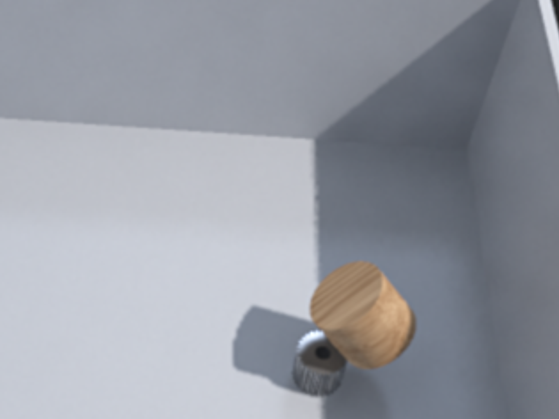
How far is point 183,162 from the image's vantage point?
0.553m

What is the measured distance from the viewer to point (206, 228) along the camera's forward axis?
0.529m

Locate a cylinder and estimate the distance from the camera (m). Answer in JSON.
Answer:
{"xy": [362, 315], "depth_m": 0.438}

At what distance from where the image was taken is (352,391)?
48.2cm

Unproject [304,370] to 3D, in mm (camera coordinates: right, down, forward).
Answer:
(10, 67, 469)

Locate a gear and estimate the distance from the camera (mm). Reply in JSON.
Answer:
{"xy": [318, 366], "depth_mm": 466}

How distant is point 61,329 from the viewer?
484 millimetres

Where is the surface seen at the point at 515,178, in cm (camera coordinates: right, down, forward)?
(10.2, -1.3, 49.2)

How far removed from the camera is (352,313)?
44.2cm

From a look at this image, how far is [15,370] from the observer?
1.538ft

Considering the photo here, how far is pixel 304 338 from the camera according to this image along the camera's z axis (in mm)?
474

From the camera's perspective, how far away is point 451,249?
21.15 inches
